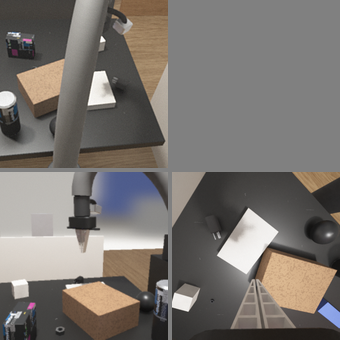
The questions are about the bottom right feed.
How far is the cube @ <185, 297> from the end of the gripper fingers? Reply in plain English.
I estimate 21.6 centimetres.

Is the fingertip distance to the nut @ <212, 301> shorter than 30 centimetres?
yes

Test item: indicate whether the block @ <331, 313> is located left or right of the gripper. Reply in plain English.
Hmm, right.

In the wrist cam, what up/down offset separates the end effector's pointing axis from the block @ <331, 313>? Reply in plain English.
It's 19.2 centimetres down.

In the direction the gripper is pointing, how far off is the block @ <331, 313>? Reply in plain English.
Roughly 13.5 centimetres.

